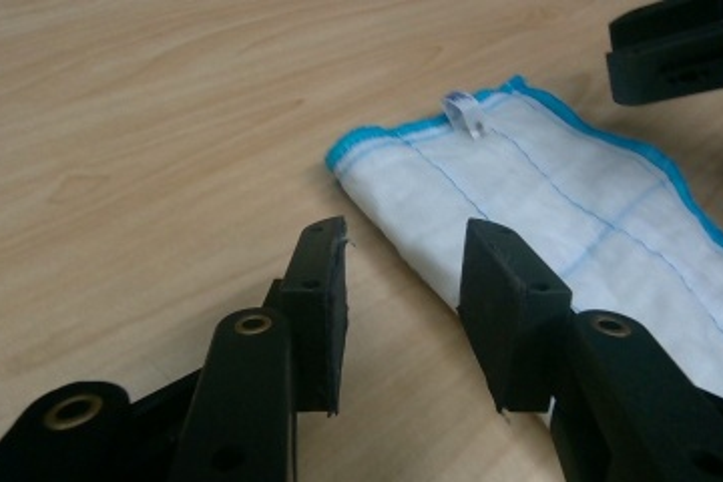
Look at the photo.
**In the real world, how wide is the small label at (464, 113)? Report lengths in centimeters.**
1.5

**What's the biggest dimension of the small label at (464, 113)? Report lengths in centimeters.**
2.4

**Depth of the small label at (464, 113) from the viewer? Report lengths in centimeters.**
19.3

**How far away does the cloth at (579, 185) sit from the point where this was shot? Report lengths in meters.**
0.192

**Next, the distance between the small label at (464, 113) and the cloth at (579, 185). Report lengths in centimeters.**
6.0

